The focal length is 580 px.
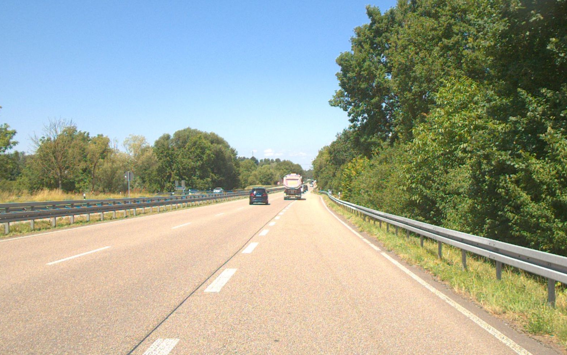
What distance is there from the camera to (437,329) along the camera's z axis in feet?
21.6

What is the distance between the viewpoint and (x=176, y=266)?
12.1 meters

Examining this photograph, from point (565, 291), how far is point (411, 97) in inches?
667

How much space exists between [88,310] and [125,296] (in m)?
1.00

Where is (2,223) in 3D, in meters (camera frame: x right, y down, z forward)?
(-9.45, 1.47, 19.88)

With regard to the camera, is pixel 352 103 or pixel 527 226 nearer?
pixel 527 226

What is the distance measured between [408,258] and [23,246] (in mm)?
10482

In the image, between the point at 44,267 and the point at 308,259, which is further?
the point at 308,259

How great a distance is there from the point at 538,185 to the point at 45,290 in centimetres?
909

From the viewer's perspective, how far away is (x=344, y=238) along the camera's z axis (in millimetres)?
19593

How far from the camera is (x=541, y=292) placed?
28.1 ft

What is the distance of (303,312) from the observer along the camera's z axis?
7605 millimetres

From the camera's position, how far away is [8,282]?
1006 centimetres

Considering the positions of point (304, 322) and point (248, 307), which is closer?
point (304, 322)

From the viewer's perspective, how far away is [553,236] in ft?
34.8

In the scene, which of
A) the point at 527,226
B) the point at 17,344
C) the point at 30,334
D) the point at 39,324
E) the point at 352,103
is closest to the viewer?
the point at 17,344

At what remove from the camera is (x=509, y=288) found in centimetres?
842

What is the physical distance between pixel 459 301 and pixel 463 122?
1092 cm

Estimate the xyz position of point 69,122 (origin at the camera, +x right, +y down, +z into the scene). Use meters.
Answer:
(-25.74, -6.21, 70.94)

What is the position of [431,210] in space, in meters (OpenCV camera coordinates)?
(5.18, 1.11, 20.38)

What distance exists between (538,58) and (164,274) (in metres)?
8.82

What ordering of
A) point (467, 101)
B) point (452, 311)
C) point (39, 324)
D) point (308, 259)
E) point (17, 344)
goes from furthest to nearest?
point (467, 101), point (308, 259), point (452, 311), point (39, 324), point (17, 344)

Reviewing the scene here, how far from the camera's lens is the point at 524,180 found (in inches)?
451
